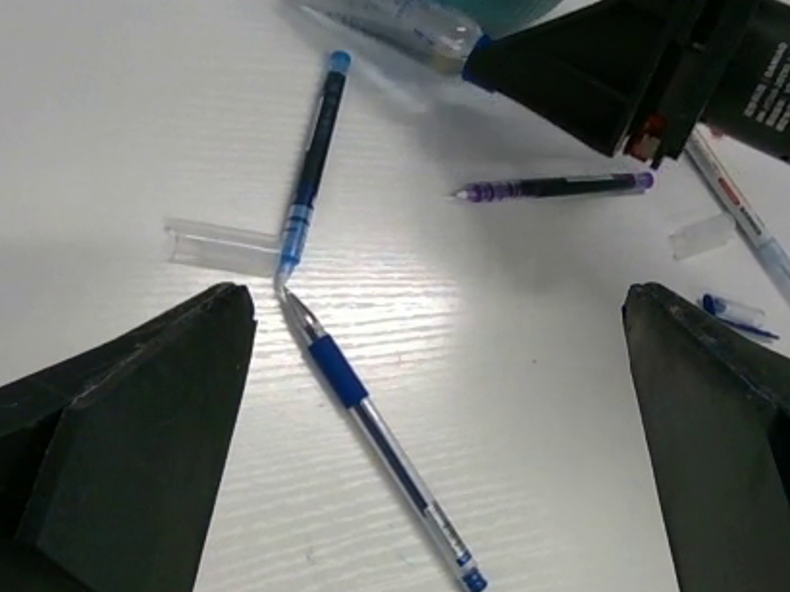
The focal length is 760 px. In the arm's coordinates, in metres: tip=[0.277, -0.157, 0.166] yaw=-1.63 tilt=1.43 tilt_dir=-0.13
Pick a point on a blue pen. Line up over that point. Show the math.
Blue pen: at (334, 367)
Spot straight below the gripper: (273, 458)
Gap right in the picture ≈ 0.018 m
Gap up in the picture ≈ 0.033 m
Picture right, in the arm's axes = (cos(yaw), sin(yaw)) = (cos(-1.63), sin(-1.63)) = (-0.059, -0.998)
Picture up, in the arm's axes = (-sin(yaw), cos(yaw)) = (0.998, -0.059)
Move = gap right × picture right + gap up × picture up = 0.018 × (-0.059, -0.998) + 0.033 × (0.998, -0.059) = (0.032, -0.020) m
Target = tip + move = (0.277, -0.157) + (0.032, -0.020) = (0.309, -0.177) m
Distance to move = √(0.032² + (-0.020)²) = 0.038 m
Lined up before the move (within 0.02 m)? 0.038 ≥ 0.02, so no
